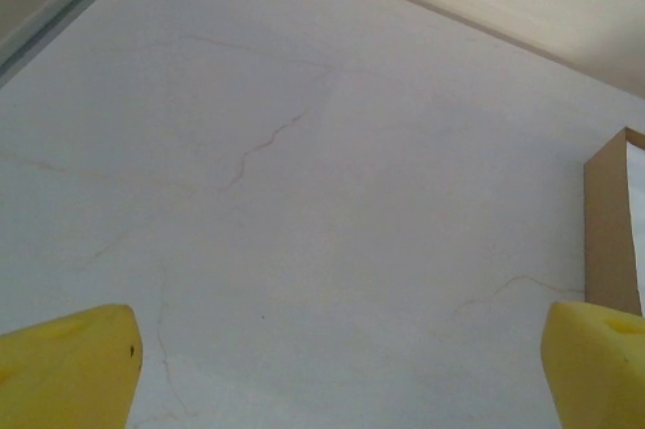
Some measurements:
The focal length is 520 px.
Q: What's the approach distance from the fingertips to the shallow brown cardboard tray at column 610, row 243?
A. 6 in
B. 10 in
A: B
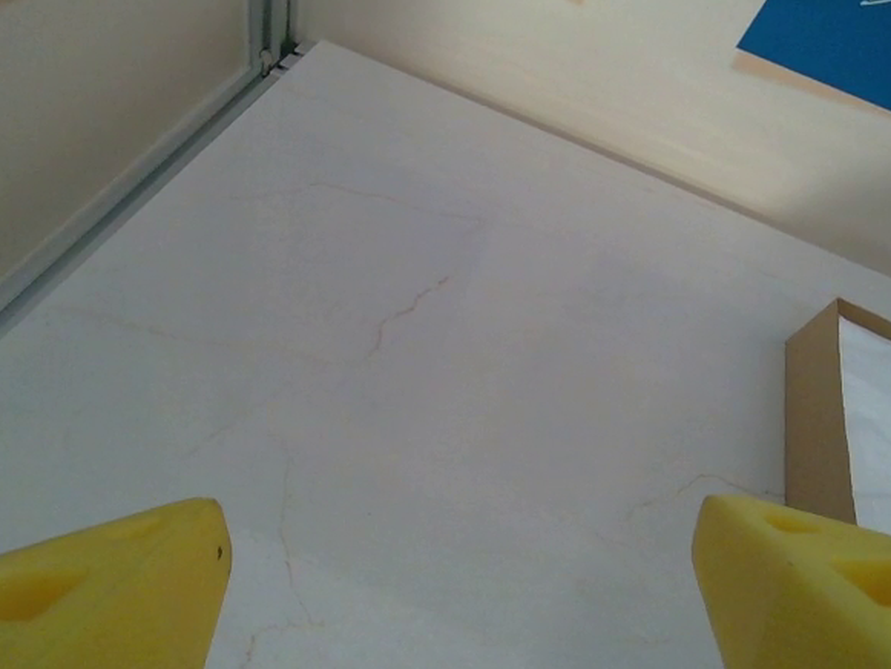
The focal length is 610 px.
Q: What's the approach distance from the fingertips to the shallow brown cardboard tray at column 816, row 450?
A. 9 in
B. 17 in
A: A
